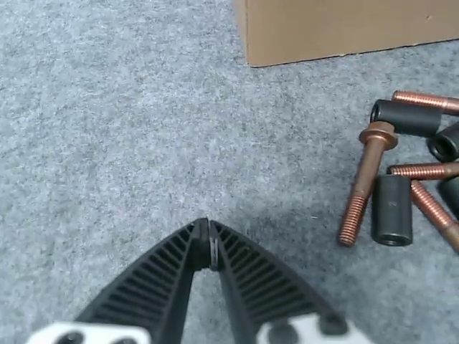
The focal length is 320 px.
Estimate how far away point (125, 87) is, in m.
0.23
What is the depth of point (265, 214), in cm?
18.2
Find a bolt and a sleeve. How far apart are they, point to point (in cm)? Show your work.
Bolt: pixel (366, 183), depth ≈ 17.6 cm
Sleeve: pixel (394, 209), depth ≈ 16.3 cm
Offset across the image ≈ 1.5 cm
Depth offset = 17.6 − 16.3 = 1.3 cm
Straight-line distance = √(offset across the image² + depth offset²) = √(1.5² + 1.3²) = 2.0 cm
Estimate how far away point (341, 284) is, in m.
0.16
